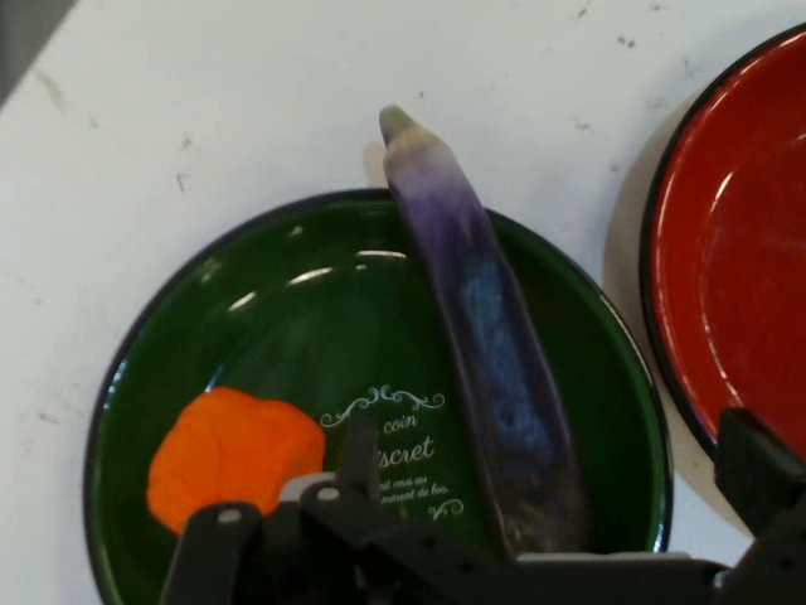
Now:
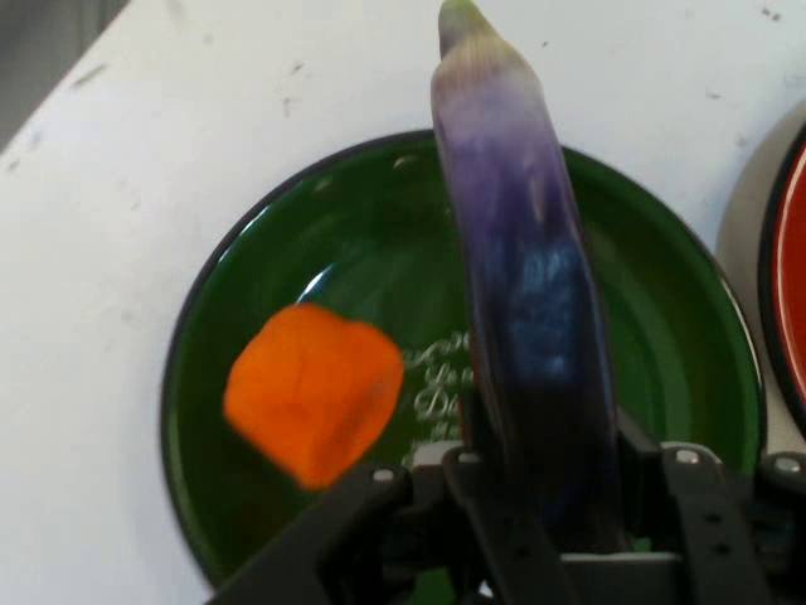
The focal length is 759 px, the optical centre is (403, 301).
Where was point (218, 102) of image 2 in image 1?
[108, 188]
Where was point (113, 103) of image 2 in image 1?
[2, 203]
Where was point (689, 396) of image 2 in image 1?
[596, 418]
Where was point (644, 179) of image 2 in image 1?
[529, 214]
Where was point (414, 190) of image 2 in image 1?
[313, 255]
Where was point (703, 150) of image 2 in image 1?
[580, 180]
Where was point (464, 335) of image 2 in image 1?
[380, 390]
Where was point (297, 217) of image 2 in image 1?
[200, 298]
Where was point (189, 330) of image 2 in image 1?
[105, 428]
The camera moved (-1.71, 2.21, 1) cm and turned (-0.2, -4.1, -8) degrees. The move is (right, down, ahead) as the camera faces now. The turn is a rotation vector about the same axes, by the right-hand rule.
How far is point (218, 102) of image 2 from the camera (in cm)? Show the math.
In image 1: (108, 188)
Lens distortion: small
Corrected for the turn = (108, 188) rotated by (0.2, 4.1, 8) degrees = (187, 153)
Parallax in y = 153 - 102 = 51 px
Pixels from centre = 153 - 301 = -148 px
Depth = (focal length · move down - pixels from centre · move ahead) / parallax = (759 · 2.21 - (-148) · 1) / 51 = (1677.39 - (-148)) / 51 = 1825.39 / 51 = 35.8 cm
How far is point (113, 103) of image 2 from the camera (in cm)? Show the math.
In image 1: (2, 203)
Lens distortion: small
Corrected for the turn = (2, 203) rotated by (0.2, 4.1, 8) degrees = (86, 154)
Parallax in y = 154 - 103 = 51 px
Pixels from centre = 154 - 301 = -147 px
Depth = (focal length · move down - pixels from centre · move ahead) / parallax = (759 · 2.21 - (-147) · 1) / 51 = (1677.39 - (-147)) / 51 = 1824.39 / 51 = 35.8 cm
